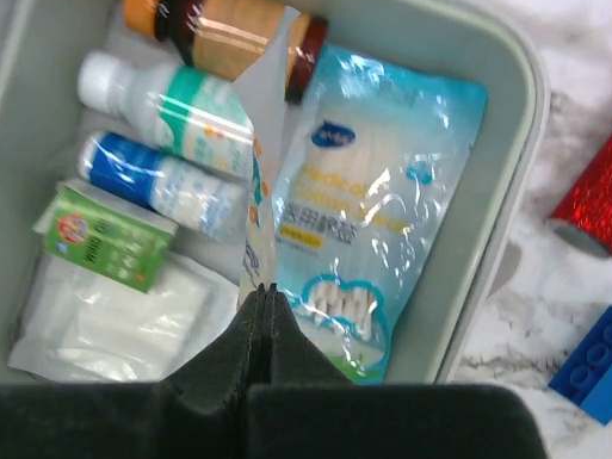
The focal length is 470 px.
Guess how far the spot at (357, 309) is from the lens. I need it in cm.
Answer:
24.6 cm
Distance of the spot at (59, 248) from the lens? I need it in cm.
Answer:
22.9 cm
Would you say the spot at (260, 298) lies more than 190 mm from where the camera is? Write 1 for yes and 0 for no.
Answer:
0
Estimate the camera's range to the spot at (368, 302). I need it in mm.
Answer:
246 mm
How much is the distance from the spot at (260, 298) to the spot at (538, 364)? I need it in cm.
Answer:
23.0 cm
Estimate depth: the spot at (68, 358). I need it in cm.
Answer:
24.6 cm
